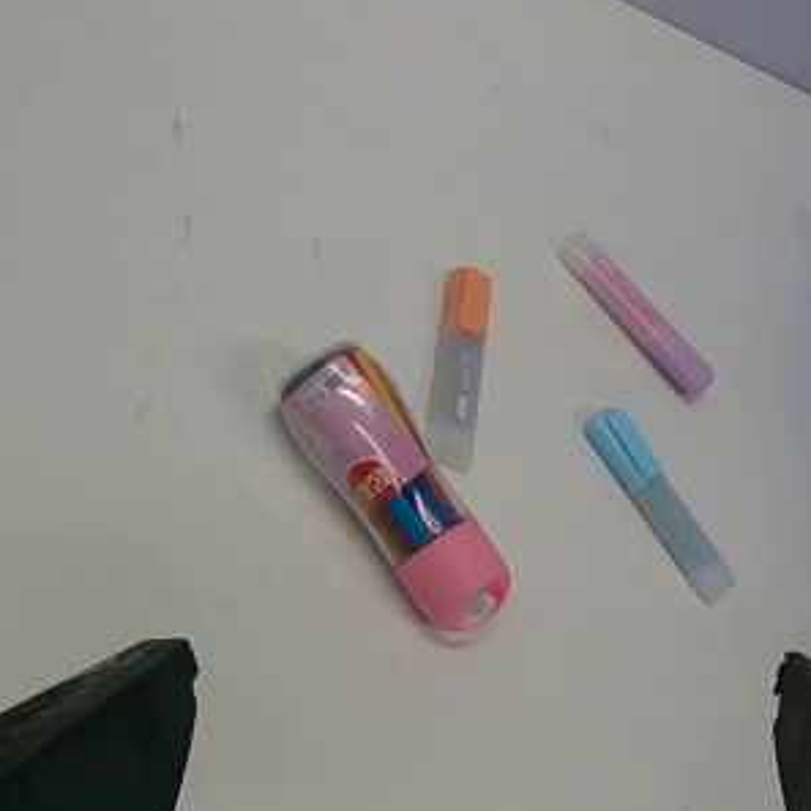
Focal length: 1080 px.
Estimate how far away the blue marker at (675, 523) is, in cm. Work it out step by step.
Real size ≈ 11.9 cm
Edges: (598, 413), (724, 592)
Apparent size = sqrt((724 - 598)^2 + (592 - 413)^2) = 219 px
Depth = focal length * real size / apparent size = 1080 * 11.9 / 219 = 58.7 cm
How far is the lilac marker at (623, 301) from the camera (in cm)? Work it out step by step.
Real size ≈ 11.8 cm
Edges: (568, 240), (703, 390)
Apparent size = sqrt((703 - 568)^2 + (390 - 240)^2) = 202 px
Depth = focal length * real size / apparent size = 1080 * 11.8 / 202 = 63.1 cm
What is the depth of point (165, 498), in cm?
43.4
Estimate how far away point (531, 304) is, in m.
0.594
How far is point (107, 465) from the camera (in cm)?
42.6
